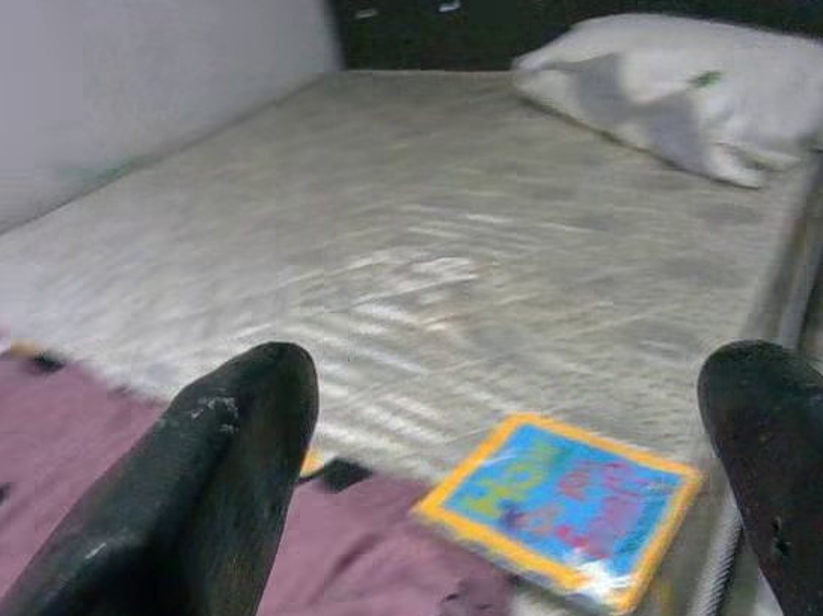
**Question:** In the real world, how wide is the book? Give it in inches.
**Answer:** About 7.2 in.

